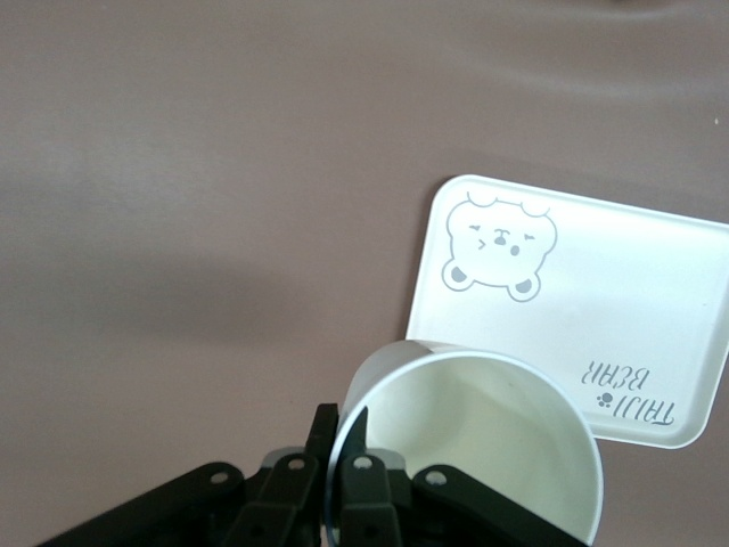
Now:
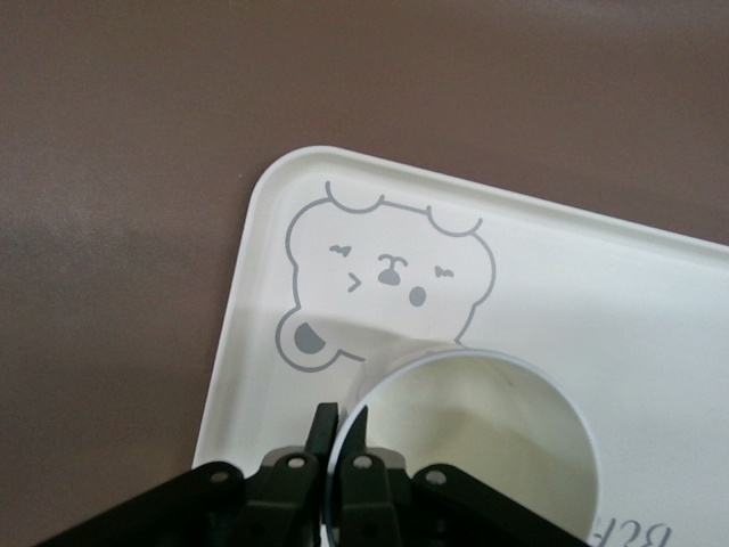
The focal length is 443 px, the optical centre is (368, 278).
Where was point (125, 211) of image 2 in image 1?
[362, 211]
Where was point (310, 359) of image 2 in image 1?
[459, 285]
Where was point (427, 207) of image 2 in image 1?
[521, 203]
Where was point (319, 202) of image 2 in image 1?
[463, 202]
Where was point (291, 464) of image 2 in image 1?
on the gripper
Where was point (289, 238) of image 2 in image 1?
[448, 223]
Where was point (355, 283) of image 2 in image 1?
[482, 244]
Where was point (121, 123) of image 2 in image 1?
[358, 164]
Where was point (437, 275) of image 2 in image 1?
[526, 238]
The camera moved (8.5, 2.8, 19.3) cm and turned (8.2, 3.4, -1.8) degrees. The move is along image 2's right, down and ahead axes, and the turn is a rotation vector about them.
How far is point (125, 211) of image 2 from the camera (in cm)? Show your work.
Match in image 1: (362, 211)
Lens distortion: small
Corrected for the turn = (362, 211) rotated by (-8.2, -3.4, 1.8) degrees = (337, 274)
Shift in x = 337 - 125 = 212 px
Pixels from centre = 337 - 368 = -31 px
Depth = (focal length * move right - pixels from centre * move ahead) / shift = (443 * 8.5 - (-31) * 19.3) / 212 = (3765.5 - (-598.3)) / 212 = 4363.8 / 212 = 20.6 cm
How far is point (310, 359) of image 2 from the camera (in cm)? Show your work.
Match in image 1: (459, 285)
Lens distortion: small
Corrected for the turn = (459, 285) rotated by (-8.2, -3.4, 1.8) degrees = (432, 351)
Shift in x = 432 - 310 = 122 px
Pixels from centre = 432 - 368 = 64 px
Depth = (focal length * move right - pixels from centre * move ahead) / shift = (443 * 8.5 - 64 * 19.3) / 122 = (3765.5 - 1235.2) / 122 = 2530.3 / 122 = 20.7 cm
